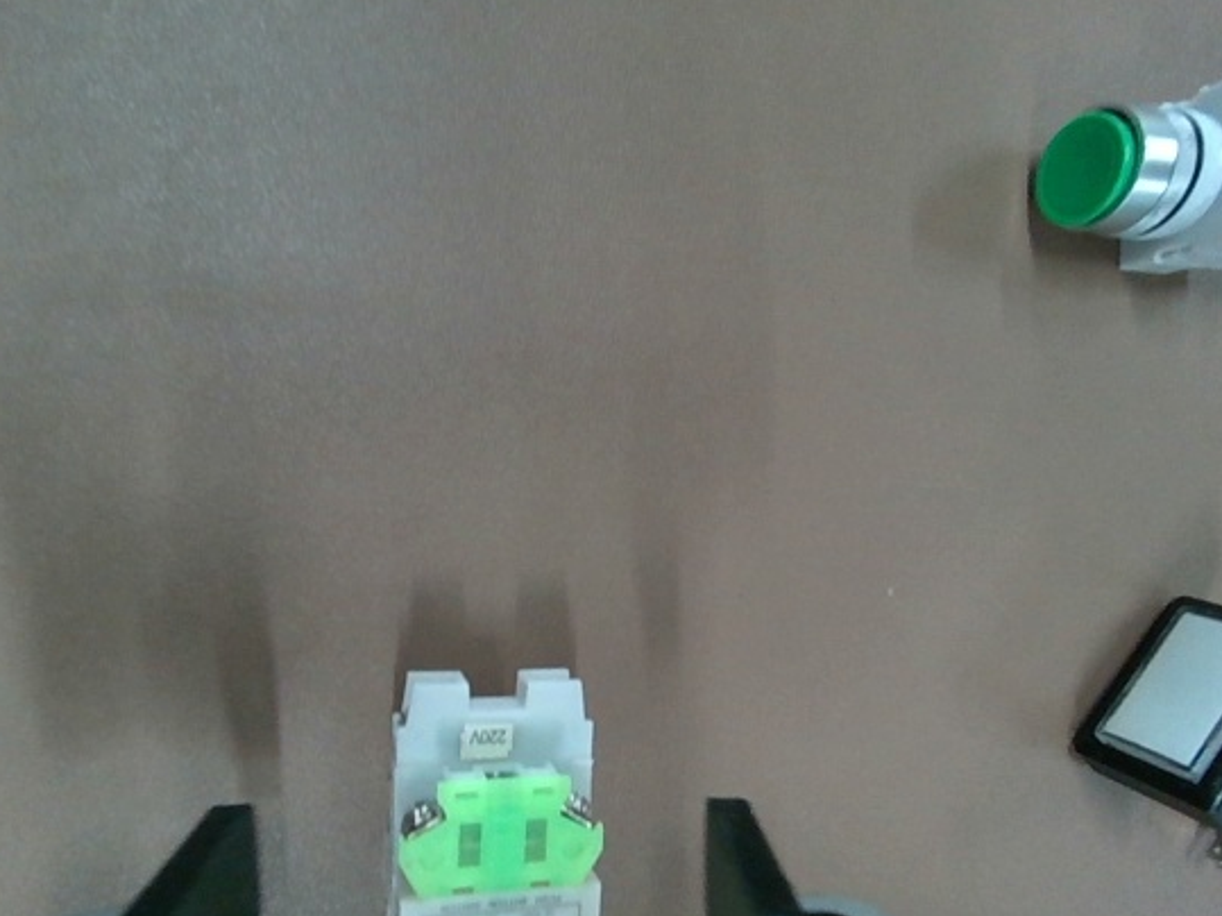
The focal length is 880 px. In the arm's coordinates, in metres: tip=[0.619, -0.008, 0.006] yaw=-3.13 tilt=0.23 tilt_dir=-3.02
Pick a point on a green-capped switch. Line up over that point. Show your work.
Green-capped switch: pixel (499, 833)
Where the gripper would land: (484, 829)
Gap right in the image ≈ 0.000 m
Gap up in the image ≈ 0.004 m
Image right, in the arm's axes = (cos(yaw), sin(yaw)) = (cos(-3.13), sin(-3.13)) = (-1.000, -0.012)
Image up, in the arm's axes = (-sin(yaw), cos(yaw)) = (0.012, -1.000)
Move = gap right * image right + gap up * image up = 0.000 * (-1.000, -0.012) + 0.004 * (0.012, -1.000) = (0.000, -0.004) m
Target = tip + move = (0.619, -0.008) + (0.000, -0.004) = (0.619, -0.012) m
Distance to move = sqrt(0.000^2 + (-0.004)^2) = 0.004 m
Lined up before moving (within 0.02 m)? 0.004 < 0.02, so yes
